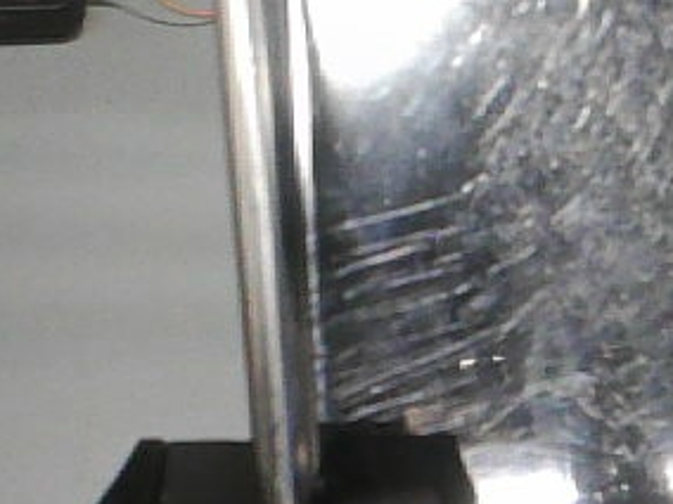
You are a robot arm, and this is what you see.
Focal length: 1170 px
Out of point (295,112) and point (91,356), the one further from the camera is point (91,356).
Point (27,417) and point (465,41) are 1.388 m apart.
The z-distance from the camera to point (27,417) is 1.460 m.
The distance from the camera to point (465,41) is 0.153 m.
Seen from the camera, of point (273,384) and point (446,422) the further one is point (446,422).
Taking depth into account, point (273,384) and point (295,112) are 0.047 m apart.
